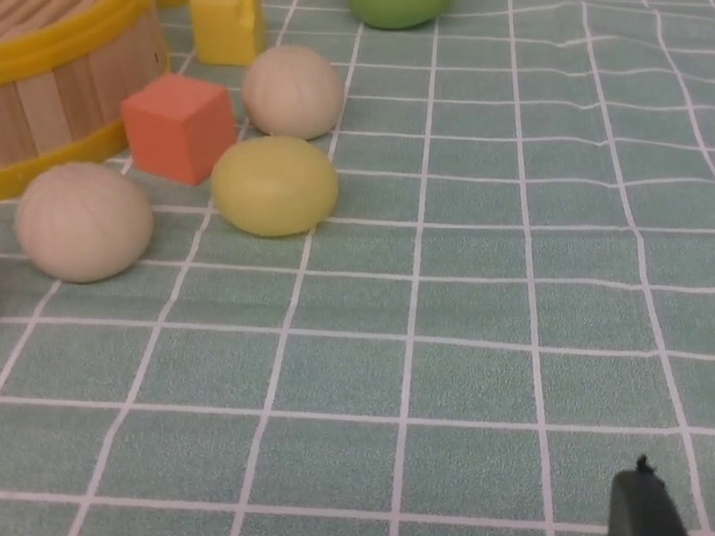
| width of the yellow bun (inches) | 2 |
| estimated depth of the yellow bun (inches) | 13 |
